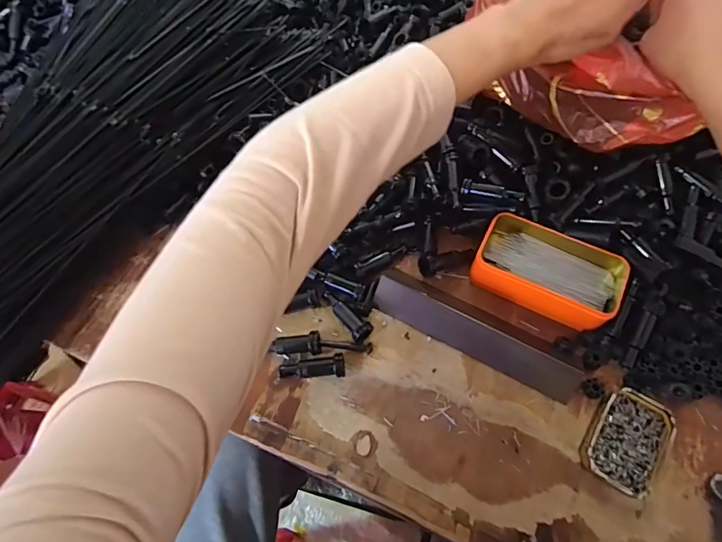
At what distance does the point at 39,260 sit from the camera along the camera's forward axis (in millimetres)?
446

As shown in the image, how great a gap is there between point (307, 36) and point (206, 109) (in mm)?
164

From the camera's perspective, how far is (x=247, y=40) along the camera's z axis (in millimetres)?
532

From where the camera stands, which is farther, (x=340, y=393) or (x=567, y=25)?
(x=340, y=393)

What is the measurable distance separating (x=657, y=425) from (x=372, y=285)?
30.3cm

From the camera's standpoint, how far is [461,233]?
0.503 meters

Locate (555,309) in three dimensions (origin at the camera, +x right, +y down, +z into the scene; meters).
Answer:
(0.201, 0.039, 0.458)

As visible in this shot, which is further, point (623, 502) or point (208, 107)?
point (208, 107)

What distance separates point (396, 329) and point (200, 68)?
37.1 centimetres

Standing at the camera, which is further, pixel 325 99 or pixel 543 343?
pixel 543 343

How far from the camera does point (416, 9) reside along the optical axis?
1.935 feet

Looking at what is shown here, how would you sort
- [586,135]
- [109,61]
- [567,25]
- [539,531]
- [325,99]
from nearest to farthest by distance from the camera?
[325,99]
[567,25]
[539,531]
[586,135]
[109,61]

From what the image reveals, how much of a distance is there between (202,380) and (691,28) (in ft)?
1.376

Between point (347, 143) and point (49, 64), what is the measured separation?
44.6 cm

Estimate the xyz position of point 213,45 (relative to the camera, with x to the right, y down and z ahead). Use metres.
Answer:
(-0.171, -0.262, 0.516)

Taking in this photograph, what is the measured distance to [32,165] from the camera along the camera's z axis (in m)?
0.448

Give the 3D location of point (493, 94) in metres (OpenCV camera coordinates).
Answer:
(0.149, -0.198, 0.498)

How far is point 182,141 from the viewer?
19.60 inches

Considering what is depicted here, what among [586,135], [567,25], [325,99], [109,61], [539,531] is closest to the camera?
[325,99]

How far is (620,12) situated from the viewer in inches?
13.48

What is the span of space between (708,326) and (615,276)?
0.096 metres

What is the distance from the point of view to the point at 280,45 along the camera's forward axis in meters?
0.547

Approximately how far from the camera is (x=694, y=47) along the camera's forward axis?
32.7cm
